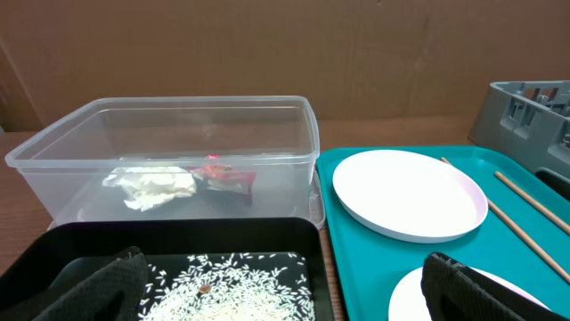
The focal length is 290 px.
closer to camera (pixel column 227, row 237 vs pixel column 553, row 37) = Pixel column 227, row 237.
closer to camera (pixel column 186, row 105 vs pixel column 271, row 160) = Pixel column 271, row 160.
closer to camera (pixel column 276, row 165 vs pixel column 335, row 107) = Pixel column 276, row 165.
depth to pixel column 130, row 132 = 447 mm.
